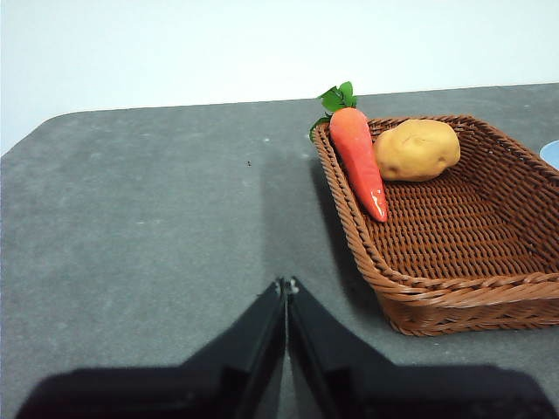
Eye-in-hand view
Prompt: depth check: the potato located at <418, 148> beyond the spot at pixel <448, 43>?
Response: No.

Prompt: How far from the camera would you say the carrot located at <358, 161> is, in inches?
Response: 15.2 in.

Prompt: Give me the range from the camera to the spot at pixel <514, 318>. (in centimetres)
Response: 25.8 cm.

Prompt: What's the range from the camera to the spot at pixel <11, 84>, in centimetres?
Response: 66.9 cm.

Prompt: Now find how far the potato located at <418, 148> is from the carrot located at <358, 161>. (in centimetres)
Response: 6.3 cm.

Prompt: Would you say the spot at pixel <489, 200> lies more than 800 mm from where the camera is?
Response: No.

